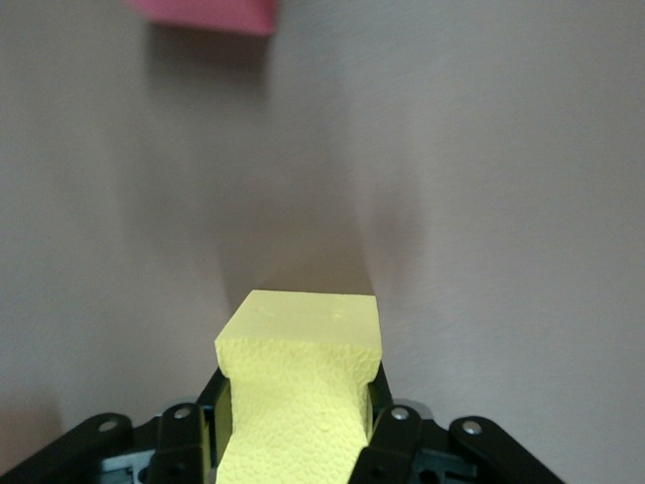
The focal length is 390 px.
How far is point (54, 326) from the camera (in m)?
0.209
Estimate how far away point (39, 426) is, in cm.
22.0
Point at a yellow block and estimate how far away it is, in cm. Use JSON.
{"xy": [298, 353], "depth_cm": 13.2}
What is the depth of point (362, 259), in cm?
18.9
